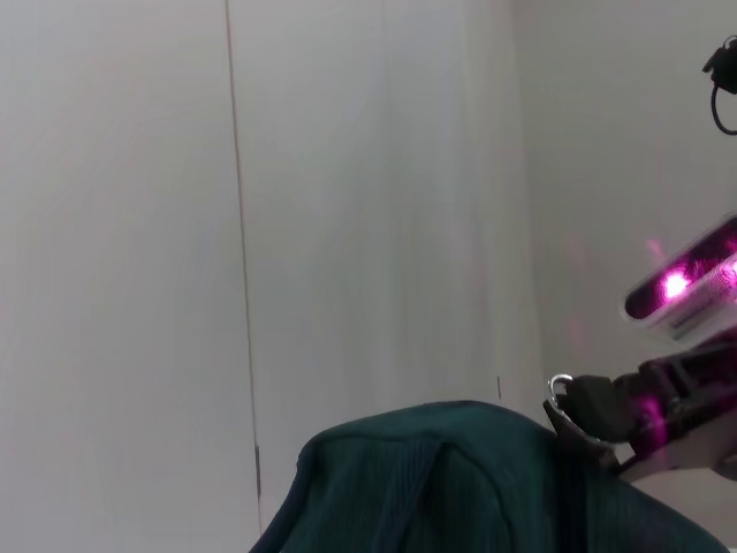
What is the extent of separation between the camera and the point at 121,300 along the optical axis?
50.0 centimetres

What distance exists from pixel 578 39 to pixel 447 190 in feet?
2.439

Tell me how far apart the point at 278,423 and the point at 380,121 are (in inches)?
17.63

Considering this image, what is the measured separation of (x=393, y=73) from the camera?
98.0cm

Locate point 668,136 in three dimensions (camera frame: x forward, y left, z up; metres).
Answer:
(1.544, -0.670, 0.313)

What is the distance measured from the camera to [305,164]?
0.743m

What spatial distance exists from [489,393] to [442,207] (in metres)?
0.352

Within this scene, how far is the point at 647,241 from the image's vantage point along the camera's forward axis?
5.079 feet

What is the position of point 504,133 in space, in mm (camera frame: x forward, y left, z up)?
(1512, -309, 316)

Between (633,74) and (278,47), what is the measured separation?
1.128 metres

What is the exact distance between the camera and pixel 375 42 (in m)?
0.939

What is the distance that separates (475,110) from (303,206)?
0.695 m

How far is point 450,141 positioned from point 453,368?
380mm

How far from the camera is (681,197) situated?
1527 mm

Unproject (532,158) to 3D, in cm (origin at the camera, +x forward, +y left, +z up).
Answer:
(166.4, -40.6, 28.8)

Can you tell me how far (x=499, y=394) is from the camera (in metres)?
1.281

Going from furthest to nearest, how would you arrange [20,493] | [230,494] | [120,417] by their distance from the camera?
[230,494]
[120,417]
[20,493]

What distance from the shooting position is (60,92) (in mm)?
473

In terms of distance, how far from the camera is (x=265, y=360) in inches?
25.42

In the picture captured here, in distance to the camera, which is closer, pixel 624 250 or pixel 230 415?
pixel 230 415

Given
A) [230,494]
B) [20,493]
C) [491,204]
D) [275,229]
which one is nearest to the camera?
[20,493]

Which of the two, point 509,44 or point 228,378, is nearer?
point 228,378
